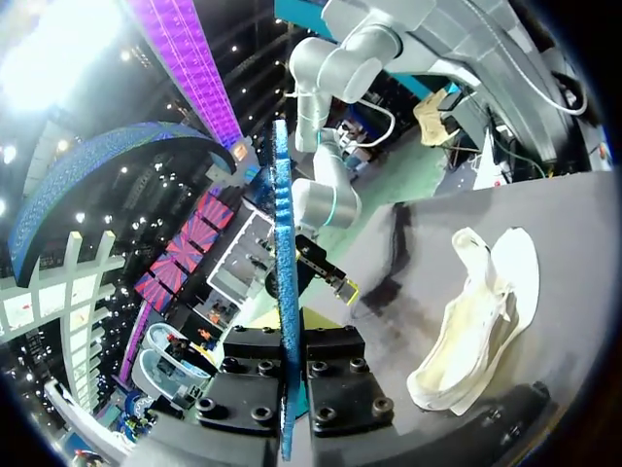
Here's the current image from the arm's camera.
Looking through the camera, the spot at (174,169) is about 4.75 m away.
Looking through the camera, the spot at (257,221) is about 6.47 m away.
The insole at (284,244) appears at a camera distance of 0.08 m.
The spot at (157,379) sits 4.05 m from the camera.
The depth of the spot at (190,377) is 4.26 m.
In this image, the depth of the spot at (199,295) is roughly 5.97 m.
